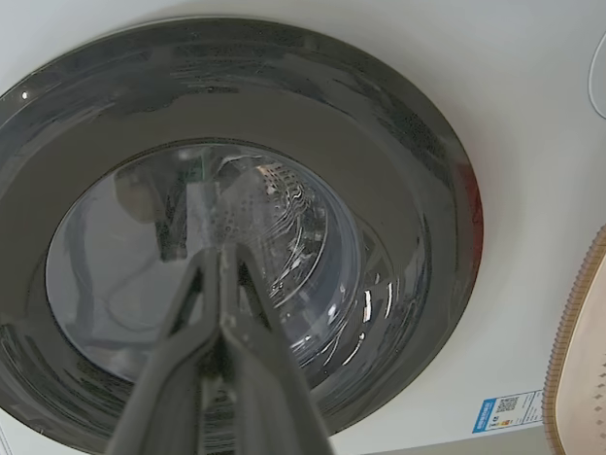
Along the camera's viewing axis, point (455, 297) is 47 cm out.
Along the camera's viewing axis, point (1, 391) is 42 cm out.
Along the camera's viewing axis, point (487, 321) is 56 cm out.
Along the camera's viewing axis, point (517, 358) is 59 cm out.
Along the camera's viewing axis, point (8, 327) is 40 cm out.
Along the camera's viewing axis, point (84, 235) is 40 cm out.
